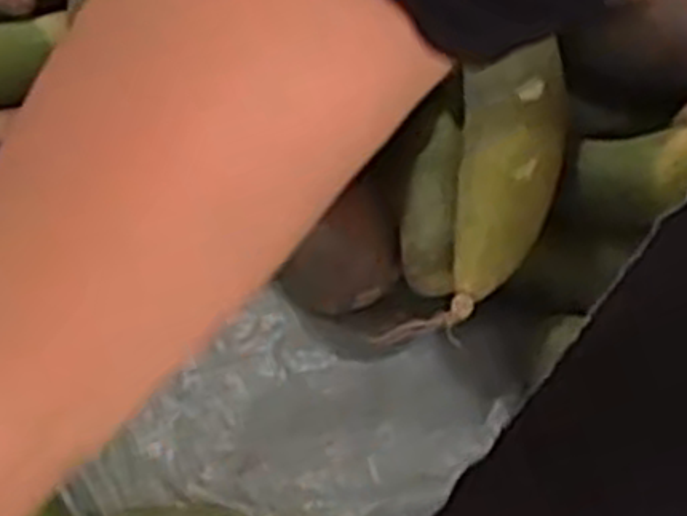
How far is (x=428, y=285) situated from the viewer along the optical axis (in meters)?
0.693

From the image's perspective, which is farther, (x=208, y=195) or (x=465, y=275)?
(x=465, y=275)

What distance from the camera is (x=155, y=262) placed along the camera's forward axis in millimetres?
257

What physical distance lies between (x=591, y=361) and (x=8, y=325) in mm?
215

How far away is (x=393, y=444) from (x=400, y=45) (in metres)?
0.455

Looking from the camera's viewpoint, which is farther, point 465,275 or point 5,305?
point 465,275

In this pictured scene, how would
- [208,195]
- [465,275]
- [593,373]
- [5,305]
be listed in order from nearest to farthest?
[5,305]
[208,195]
[593,373]
[465,275]

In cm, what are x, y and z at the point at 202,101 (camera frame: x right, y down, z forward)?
(-3.0, -3.3, 25.3)

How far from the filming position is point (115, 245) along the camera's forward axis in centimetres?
24.9

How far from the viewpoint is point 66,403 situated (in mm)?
247

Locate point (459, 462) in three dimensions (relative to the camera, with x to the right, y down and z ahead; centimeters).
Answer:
(7.3, 12.9, 69.8)

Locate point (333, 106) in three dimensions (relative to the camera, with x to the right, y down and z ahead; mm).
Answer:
(-2, -36, 277)

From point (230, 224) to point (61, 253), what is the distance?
43mm

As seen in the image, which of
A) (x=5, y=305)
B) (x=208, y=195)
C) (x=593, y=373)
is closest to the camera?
(x=5, y=305)

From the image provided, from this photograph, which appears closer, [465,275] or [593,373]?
[593,373]

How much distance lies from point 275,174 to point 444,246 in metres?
0.412

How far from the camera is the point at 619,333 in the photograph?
1.272 feet

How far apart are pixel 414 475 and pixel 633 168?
0.229 meters

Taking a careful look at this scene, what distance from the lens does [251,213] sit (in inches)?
10.74

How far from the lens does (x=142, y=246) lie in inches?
9.97

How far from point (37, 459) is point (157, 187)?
0.064 metres

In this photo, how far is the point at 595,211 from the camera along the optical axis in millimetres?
681

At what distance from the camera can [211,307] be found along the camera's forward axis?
0.274 metres
